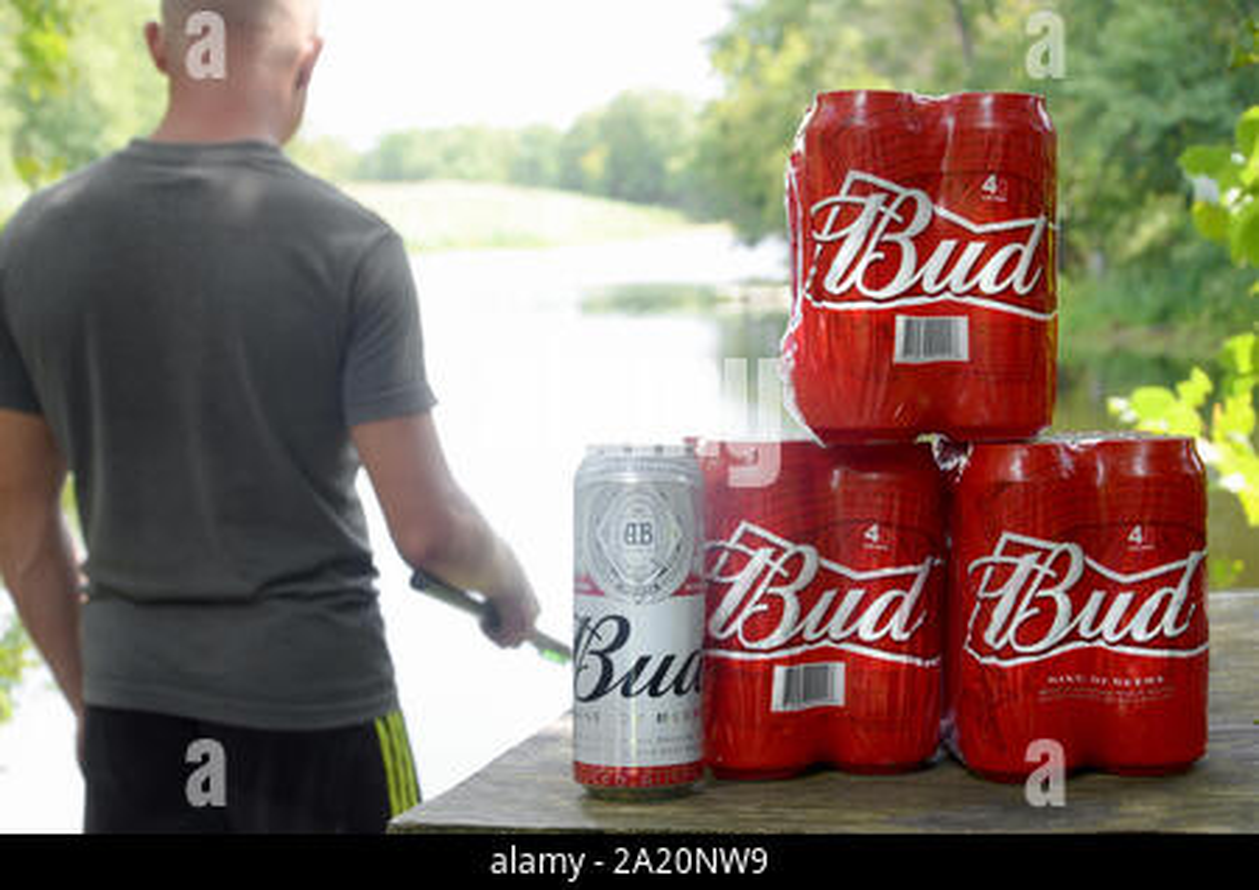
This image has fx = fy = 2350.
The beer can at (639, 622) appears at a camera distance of 1.114 meters.
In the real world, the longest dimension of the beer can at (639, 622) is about 0.168 meters.
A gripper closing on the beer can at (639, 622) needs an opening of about 0.061 meters.
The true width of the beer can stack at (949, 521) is 0.307 meters.
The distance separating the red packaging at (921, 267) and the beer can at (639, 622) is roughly 0.230 meters.
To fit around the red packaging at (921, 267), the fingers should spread 0.131 meters.
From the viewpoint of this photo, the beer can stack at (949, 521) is 1.183 meters away.
